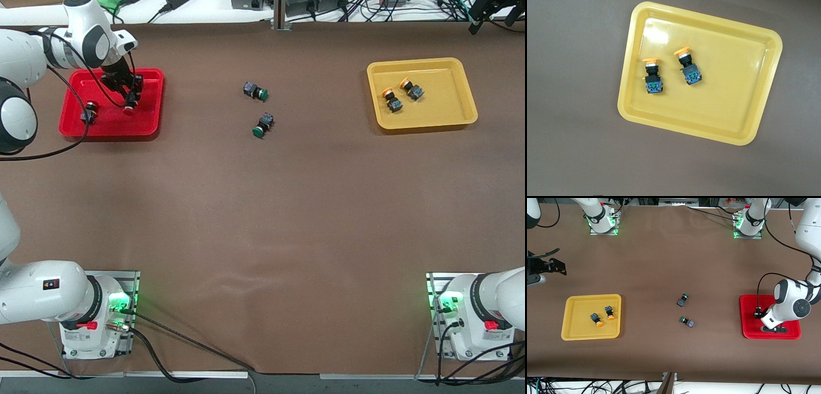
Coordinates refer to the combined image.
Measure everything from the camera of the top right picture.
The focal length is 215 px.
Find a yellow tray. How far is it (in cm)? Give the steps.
Position in the image: (736, 117)
Edge pixels: (624, 57), (769, 91)
Apparent size = √((769 − 624)² + (91 − 57)²) = 149 px
Actual size ≈ 33.4 cm
Depth = focal length × actual size ÷ apparent size = 215 × 33.4 ÷ 149 = 48.2 cm
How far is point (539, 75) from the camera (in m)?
0.521
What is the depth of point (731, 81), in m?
0.506
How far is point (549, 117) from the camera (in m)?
0.543
